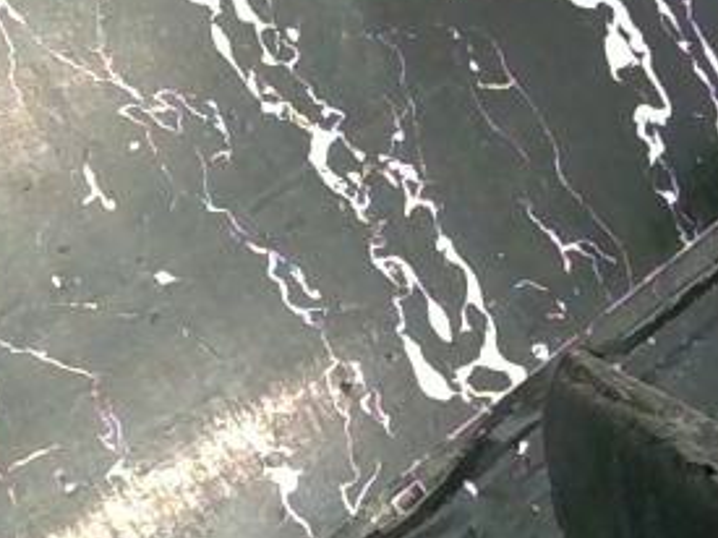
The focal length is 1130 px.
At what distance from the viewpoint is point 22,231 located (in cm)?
32.9

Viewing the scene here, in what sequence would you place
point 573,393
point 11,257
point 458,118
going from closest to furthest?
point 573,393 → point 11,257 → point 458,118

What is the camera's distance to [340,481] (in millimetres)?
368

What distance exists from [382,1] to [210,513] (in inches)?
7.40

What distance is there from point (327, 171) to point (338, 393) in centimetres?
7.4

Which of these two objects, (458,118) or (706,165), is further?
(706,165)

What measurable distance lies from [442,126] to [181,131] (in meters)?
0.099

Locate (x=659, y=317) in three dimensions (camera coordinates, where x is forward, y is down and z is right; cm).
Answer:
(44.2, 1.8, 11.1)

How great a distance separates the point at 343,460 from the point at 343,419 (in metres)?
0.013

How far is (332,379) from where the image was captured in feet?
1.220

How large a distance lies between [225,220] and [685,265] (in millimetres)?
190

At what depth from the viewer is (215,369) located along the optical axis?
352 millimetres

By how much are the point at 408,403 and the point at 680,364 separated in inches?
4.75

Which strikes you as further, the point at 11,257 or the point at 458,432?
the point at 458,432

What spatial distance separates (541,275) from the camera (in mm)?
418

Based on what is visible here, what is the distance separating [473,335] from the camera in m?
0.400

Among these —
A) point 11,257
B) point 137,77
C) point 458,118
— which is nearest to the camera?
point 11,257

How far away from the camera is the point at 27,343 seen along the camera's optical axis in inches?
12.81

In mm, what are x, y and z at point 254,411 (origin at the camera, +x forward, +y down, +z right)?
(357, 45, -34)

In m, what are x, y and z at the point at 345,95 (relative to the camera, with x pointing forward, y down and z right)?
(0.391, -0.060, -0.005)

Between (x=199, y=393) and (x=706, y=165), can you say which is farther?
(x=706, y=165)

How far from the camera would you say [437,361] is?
391 mm

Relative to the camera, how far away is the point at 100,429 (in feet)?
1.090
